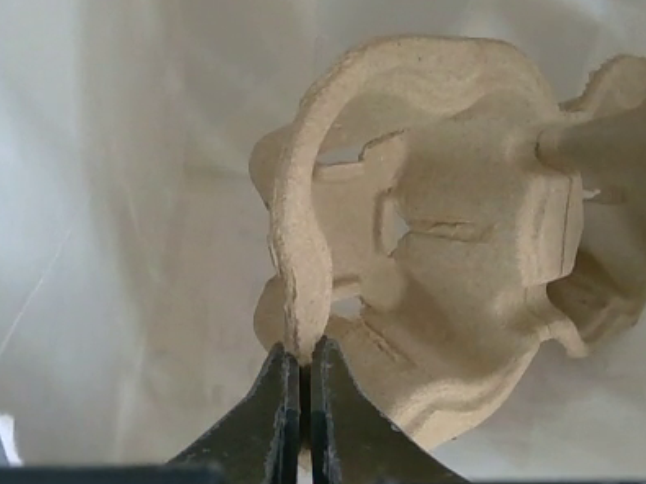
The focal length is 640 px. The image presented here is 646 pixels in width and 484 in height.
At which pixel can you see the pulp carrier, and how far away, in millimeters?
[470,257], 189 millimeters

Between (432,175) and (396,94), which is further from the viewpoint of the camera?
(432,175)

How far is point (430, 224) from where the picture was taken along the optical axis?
0.632 ft

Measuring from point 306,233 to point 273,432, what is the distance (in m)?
0.05

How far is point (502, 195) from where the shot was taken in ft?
0.60

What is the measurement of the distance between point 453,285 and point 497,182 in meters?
0.03

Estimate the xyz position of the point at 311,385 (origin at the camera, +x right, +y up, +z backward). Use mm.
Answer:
(-2, -27, -119)

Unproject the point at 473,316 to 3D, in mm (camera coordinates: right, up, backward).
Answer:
(44, -22, -187)

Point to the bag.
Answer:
[79, 95]

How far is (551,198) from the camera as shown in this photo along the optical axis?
18.3 cm

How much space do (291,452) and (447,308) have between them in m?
0.12

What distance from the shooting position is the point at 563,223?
190 millimetres

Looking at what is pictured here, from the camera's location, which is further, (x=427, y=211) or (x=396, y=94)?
(x=427, y=211)

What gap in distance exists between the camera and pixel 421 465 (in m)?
0.08

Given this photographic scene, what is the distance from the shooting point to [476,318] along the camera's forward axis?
0.614ft

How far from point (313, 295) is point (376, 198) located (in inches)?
2.43

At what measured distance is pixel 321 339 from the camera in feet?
0.46

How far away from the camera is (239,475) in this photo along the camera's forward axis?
0.246 ft
